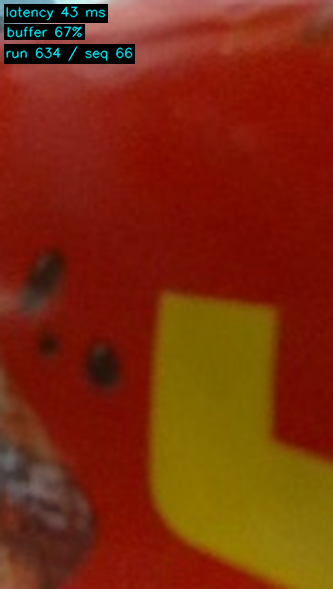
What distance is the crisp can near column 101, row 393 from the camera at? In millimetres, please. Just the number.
44

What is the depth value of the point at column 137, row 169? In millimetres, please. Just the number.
45

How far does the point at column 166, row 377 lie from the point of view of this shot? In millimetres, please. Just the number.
42

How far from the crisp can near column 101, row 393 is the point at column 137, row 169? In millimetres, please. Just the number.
14

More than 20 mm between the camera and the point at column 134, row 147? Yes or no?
yes

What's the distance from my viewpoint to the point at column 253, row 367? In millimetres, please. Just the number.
39

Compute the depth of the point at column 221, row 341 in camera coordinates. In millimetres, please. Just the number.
40

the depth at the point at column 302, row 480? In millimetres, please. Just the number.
38

